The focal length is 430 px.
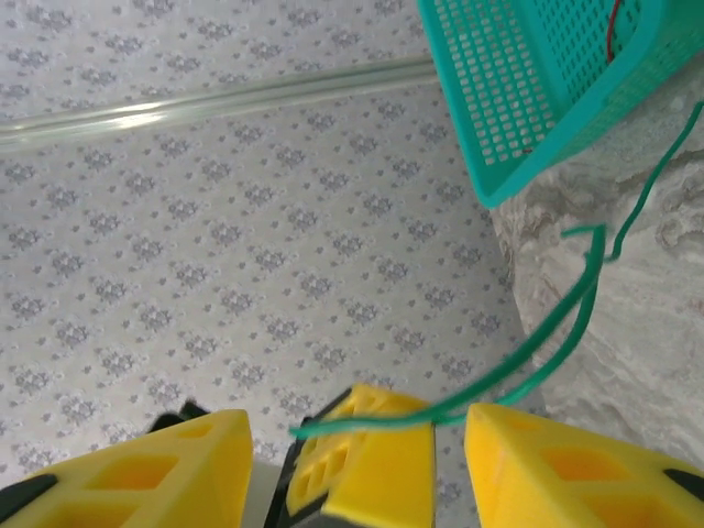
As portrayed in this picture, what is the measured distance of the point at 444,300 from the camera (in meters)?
0.705

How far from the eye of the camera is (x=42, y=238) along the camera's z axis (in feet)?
2.294

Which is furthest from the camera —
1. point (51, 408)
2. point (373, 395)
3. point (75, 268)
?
point (75, 268)

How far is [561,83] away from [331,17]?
0.371 meters

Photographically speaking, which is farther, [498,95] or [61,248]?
[61,248]

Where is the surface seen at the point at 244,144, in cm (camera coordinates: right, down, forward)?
(-19.0, -20.9, 74.8)

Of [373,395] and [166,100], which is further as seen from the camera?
[166,100]

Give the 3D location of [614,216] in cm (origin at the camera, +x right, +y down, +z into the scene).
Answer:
(24.4, -4.5, 39.8)

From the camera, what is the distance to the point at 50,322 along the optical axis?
671mm

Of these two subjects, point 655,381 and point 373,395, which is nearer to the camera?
point 373,395

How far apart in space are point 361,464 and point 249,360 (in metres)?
0.573

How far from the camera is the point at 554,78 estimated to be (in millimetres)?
435

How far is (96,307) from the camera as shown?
0.680 m

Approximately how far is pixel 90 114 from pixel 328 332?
54.3cm

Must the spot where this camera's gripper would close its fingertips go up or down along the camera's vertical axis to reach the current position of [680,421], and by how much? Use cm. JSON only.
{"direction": "down", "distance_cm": 10.1}

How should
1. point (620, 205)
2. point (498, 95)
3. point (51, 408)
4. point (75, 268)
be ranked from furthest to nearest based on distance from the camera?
point (75, 268)
point (51, 408)
point (498, 95)
point (620, 205)

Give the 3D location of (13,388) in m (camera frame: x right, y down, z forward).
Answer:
(-0.518, 0.189, 0.648)

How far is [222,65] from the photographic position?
0.687 metres

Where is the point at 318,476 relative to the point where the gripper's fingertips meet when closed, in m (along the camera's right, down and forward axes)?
(-0.013, 0.039, 0.056)

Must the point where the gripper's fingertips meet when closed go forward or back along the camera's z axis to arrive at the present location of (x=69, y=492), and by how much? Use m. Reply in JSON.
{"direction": "back", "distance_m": 0.032}

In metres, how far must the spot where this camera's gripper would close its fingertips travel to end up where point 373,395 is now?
0.059

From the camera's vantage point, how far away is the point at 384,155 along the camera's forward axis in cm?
75.6

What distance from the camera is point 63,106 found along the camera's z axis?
69.9 centimetres

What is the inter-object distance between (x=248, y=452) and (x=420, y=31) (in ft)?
2.493

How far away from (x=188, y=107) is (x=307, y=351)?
46.5 centimetres

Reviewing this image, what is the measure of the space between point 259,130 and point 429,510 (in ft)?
2.377

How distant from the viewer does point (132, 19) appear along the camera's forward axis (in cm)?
56.9
